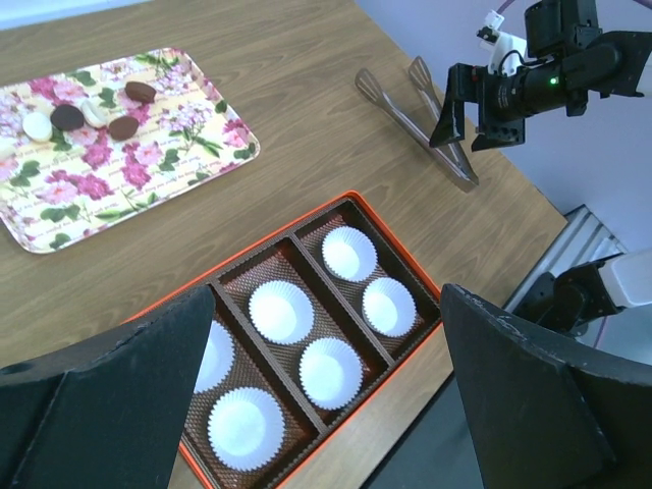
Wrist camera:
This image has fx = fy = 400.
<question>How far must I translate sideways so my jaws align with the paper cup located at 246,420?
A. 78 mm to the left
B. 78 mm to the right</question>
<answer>A</answer>
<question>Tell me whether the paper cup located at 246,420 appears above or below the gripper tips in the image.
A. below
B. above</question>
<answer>A</answer>
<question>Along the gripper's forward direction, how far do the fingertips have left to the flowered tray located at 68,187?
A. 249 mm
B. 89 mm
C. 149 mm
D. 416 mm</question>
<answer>A</answer>
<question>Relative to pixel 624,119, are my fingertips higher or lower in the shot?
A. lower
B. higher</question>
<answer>A</answer>
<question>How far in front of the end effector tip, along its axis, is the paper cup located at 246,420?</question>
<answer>33 mm.</answer>
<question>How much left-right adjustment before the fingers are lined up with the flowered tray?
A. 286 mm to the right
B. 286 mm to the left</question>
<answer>B</answer>
